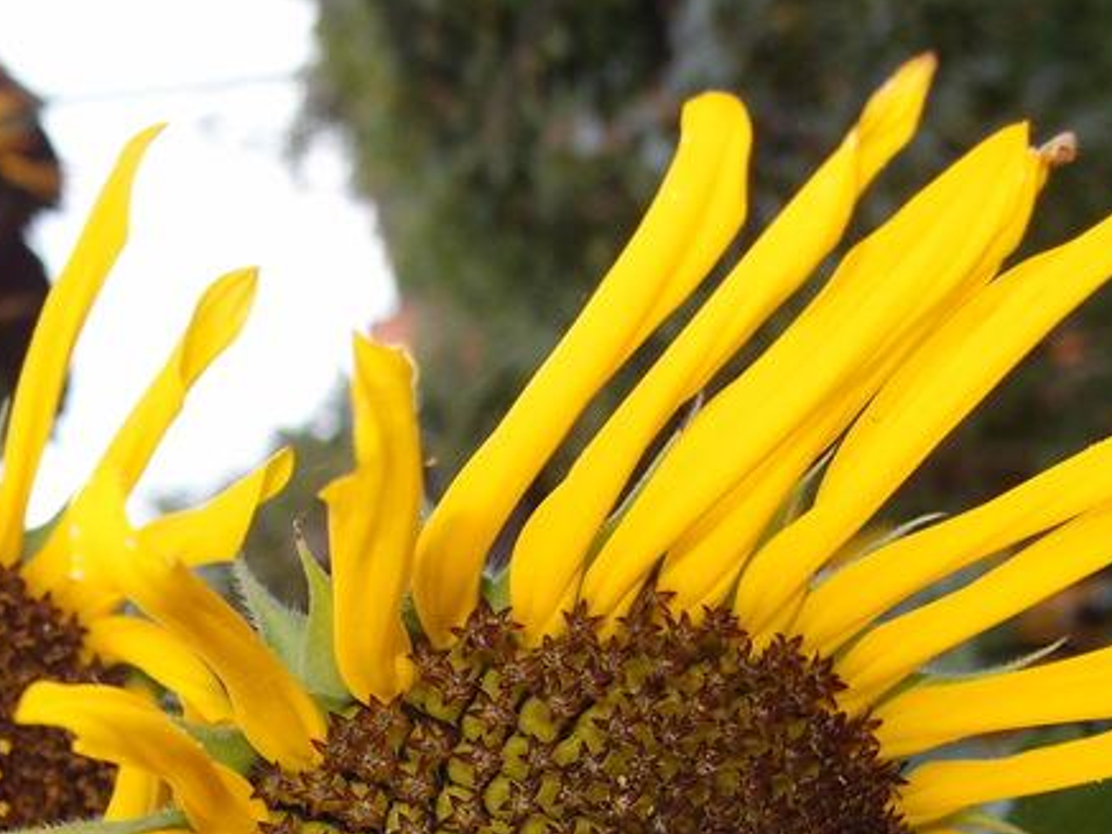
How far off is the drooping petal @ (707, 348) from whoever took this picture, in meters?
0.247 m.
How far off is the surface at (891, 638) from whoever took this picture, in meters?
0.271 m.
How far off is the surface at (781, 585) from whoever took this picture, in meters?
0.267 m.
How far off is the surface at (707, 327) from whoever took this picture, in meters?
0.247 m.
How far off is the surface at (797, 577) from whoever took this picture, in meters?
0.266 m.
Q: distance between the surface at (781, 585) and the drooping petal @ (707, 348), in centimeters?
2.9 cm.
